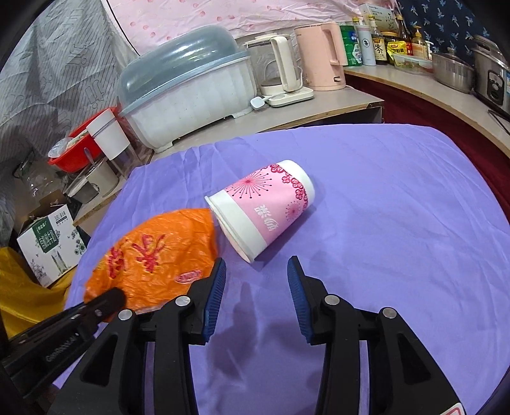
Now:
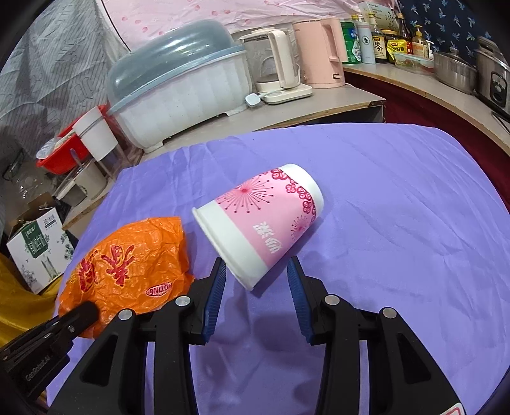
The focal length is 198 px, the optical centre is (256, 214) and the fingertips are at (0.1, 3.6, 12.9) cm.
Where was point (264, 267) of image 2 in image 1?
[264, 243]
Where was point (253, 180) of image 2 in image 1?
[255, 173]
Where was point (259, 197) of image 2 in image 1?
[260, 186]
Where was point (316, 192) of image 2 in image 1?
[307, 183]
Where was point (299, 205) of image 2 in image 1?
[292, 192]
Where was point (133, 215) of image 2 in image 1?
[147, 208]
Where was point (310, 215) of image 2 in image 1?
[302, 201]
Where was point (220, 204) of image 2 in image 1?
[228, 192]
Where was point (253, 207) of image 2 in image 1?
[255, 194]
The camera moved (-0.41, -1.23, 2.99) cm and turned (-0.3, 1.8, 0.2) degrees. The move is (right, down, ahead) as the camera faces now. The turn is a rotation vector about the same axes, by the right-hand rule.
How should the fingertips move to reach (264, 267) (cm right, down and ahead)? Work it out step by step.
Match in image 1: (264, 243)
Lens distortion: small
Corrected for the turn = (264, 243) rotated by (0.3, -1.8, -0.2) degrees = (258, 242)
Parallax in y = 242 - 267 = -25 px
Pixels from centre = 242 - 214 = 28 px
Depth = (focal length * move down - pixels from centre * move ahead) / parallax = (198 * (-1.23) - 28 * 2.99) / (-25) = (-243.54 - 83.72) / (-25) = -327.26 / (-25) = 13.1 cm
Right of the camera = (x - centre x) * depth / focal length = (264 - 256) * 13.1 / 198 = 0.5 cm
Down from the camera = (y - centre y) * depth / focal length = (267 - 214) * 13.1 / 198 = 3.5 cm
Offset = (right, down, depth) - fingertips = (0.5, 3.5, 13.1) - (0.1, 3.6, 12.9) = (0.4, -0.1, 0.2) cm
Between the fingers? yes
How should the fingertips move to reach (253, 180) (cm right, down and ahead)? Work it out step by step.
Match in image 1: (255, 173)
Lens distortion: small
Corrected for the turn = (255, 173) rotated by (0.3, -1.8, -0.2) degrees = (249, 172)
Parallax in y = 172 - 180 = -8 px, too small to triangulate
Depth by eye: about 15.0 cm
Right of the camera = (x - centre x) * depth / focal length = (253 - 256) * 15.0 / 198 = -0.2 cm
Down from the camera = (y - centre y) * depth / focal length = (180 - 214) * 15.0 / 198 = -2.6 cm
Offset = (right, down, depth) - fingertips = (-0.2, -2.6, 15.0) - (0.1, 3.6, 12.9) = (-0.3, -6.2, 2.1) cm
Between the fingers? no
